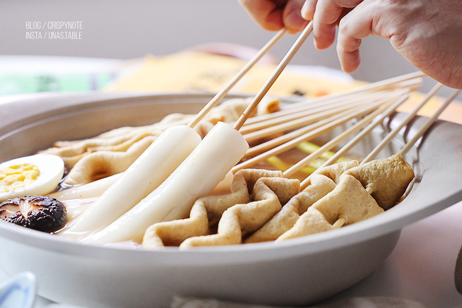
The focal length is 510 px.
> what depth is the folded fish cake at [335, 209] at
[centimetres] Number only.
33.4
